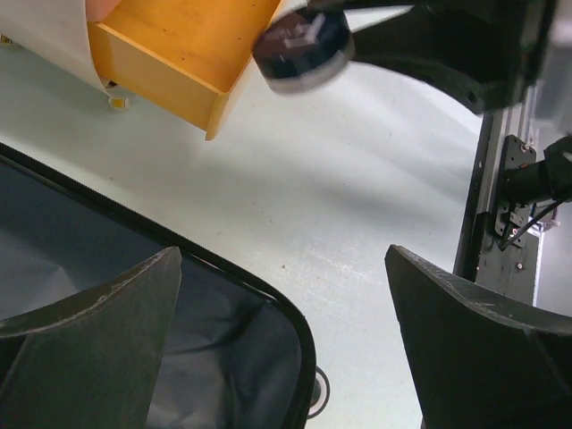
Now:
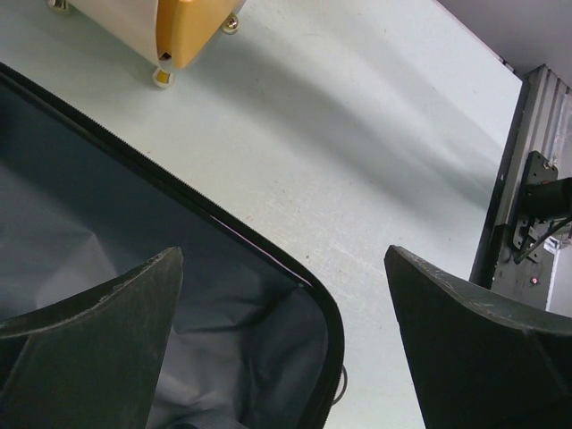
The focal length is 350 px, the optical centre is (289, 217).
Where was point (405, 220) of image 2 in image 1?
[382, 219]
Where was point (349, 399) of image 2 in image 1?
[337, 406]
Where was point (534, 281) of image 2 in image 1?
[520, 266]
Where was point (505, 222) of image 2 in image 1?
[486, 209]
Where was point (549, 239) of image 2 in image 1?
[533, 224]
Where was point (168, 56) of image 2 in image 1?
[114, 84]
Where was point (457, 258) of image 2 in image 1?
[440, 252]
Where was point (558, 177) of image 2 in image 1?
[536, 159]
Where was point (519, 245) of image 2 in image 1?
[502, 232]
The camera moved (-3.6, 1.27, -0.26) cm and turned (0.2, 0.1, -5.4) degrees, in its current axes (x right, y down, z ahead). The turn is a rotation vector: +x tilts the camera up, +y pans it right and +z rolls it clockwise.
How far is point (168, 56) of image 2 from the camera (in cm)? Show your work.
Same point in image 1: (114, 84)
Lens distortion: small
Corrected for the turn = (114, 84) rotated by (-0.2, -0.1, 5.4) degrees = (127, 69)
Parallax in x = 127 − 168 = -41 px
Pixels from centre = 127 − 289 = -162 px
Depth = (focal length × move right − pixels from centre × move ahead) / parallax = (350 × (-3.6) − (-162) × (-0.26)) / (-41) = (-1260 − 42.12) / (-41) = -1302.12 / (-41) = 31.8 cm
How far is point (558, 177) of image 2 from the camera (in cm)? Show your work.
Same point in image 1: (536, 159)
Lens distortion: small
Corrected for the turn = (536, 159) rotated by (-0.2, -0.1, 5.4) degrees = (539, 184)
Parallax in x = 539 − 558 = -19 px
Pixels from centre = 539 − 289 = 250 px
Depth = (focal length × move right − pixels from centre × move ahead) / parallax = (350 × (-3.6) − 250 × (-0.26)) / (-19) = (-1260 − (-65)) / (-19) = -1195 / (-19) = 62.9 cm
